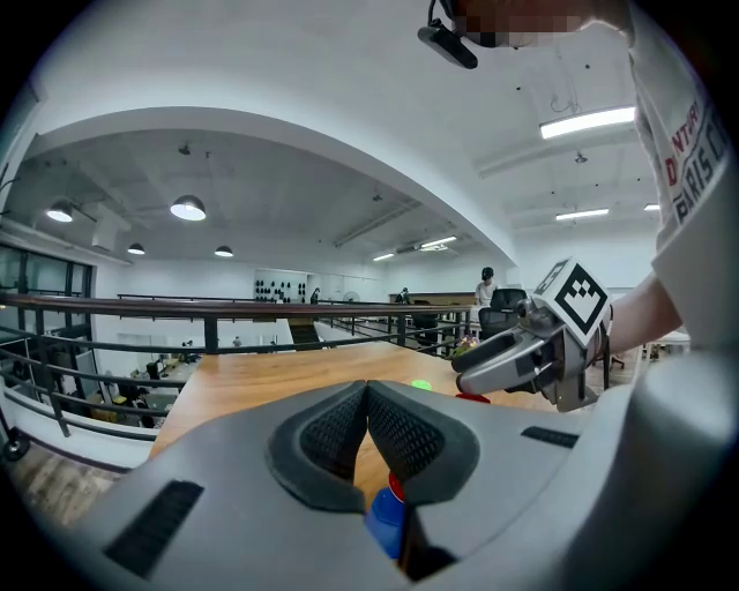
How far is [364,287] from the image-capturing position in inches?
222.60

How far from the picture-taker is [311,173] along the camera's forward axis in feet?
9.23

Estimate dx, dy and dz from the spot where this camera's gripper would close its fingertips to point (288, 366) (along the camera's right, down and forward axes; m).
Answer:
(-0.303, 0.212, 0.498)

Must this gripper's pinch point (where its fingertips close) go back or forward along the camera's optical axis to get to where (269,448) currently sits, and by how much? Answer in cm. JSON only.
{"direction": "back", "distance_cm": 6.6}

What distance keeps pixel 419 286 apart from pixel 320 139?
5.21 meters

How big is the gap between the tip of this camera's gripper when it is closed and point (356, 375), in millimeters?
527

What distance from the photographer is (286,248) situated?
5.17 meters

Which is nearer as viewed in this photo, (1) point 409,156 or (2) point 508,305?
(2) point 508,305

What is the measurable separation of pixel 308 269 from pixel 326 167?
3393 mm

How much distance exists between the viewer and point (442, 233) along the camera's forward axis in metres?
4.95

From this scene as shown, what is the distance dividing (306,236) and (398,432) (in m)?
6.08

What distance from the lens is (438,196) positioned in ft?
5.12

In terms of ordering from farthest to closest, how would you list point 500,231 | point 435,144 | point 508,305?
point 500,231 > point 435,144 > point 508,305

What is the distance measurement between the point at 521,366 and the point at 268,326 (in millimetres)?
6363

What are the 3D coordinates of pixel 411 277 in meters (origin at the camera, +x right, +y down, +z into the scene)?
(1.554, -0.659, 5.737)

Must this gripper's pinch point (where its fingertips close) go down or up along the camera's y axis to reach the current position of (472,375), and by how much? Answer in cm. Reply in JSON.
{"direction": "down", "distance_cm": 2.6}

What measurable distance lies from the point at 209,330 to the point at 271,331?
17.698ft

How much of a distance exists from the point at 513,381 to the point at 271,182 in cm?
425.2

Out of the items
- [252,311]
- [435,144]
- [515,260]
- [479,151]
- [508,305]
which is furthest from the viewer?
[515,260]

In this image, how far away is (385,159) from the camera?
45.93 inches

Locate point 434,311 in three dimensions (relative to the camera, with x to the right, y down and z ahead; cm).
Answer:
(65.0, 13.2, 156.9)

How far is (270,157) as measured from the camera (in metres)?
2.28

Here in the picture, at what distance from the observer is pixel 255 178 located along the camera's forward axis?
2734 mm

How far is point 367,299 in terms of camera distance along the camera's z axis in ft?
18.65

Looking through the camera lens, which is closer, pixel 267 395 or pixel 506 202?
pixel 267 395

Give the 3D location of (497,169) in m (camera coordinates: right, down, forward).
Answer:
(2.212, -2.159, 2.119)

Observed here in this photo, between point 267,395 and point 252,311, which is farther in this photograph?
point 252,311
